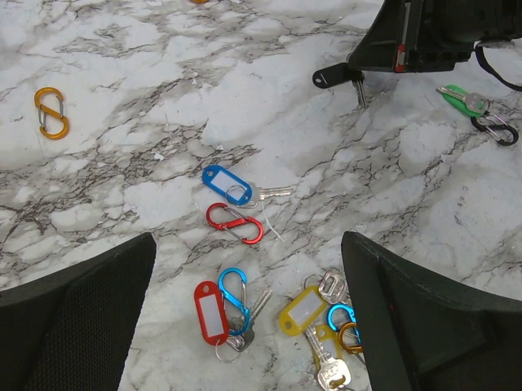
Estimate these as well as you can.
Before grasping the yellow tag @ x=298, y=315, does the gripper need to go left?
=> No
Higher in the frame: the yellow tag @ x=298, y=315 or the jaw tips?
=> The jaw tips
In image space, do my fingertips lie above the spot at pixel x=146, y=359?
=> Yes
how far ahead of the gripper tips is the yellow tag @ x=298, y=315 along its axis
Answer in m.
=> 0.009 m
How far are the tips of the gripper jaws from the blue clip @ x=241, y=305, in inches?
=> 4.8 in
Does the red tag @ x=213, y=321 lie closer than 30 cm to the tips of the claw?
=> Yes
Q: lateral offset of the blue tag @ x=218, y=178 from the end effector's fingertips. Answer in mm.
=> Left 32 mm
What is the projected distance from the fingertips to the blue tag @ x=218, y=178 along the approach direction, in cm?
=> 11.5 cm
